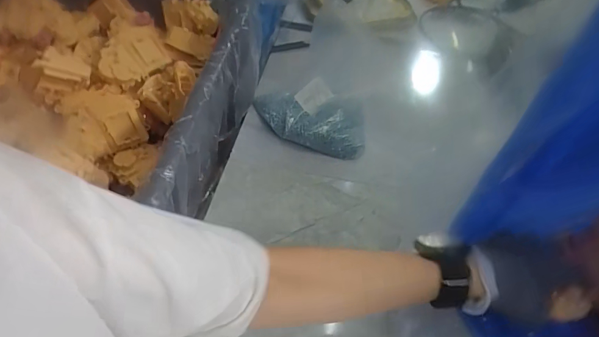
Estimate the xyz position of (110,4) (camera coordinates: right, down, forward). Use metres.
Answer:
(-0.321, -0.278, 0.678)

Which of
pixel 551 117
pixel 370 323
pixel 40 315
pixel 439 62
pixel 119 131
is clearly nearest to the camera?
pixel 40 315

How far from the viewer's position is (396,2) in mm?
926

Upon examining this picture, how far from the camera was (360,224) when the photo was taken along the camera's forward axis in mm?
516

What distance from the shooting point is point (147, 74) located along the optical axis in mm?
579

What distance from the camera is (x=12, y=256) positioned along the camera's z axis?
0.18 m

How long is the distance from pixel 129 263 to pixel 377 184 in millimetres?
409

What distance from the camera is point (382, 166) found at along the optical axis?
0.60m

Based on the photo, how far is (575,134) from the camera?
0.34 metres

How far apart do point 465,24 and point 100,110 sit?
3.196 ft

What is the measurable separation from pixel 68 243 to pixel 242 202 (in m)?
0.31

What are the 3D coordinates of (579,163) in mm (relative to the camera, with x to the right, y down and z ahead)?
(268, -5, 375)

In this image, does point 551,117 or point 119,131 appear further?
point 119,131

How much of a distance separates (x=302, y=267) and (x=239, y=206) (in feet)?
0.68

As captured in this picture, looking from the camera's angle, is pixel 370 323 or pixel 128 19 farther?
pixel 128 19

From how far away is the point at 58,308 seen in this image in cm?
19.8

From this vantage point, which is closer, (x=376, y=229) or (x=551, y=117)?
(x=551, y=117)

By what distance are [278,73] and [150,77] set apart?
336 mm

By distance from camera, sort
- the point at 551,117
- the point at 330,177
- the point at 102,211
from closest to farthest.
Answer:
1. the point at 102,211
2. the point at 551,117
3. the point at 330,177

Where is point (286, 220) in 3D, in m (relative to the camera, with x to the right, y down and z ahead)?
(-0.016, 0.065, 0.497)

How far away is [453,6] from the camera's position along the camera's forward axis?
1048mm

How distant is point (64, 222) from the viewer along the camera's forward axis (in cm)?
19.7

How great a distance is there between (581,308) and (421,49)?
718 mm
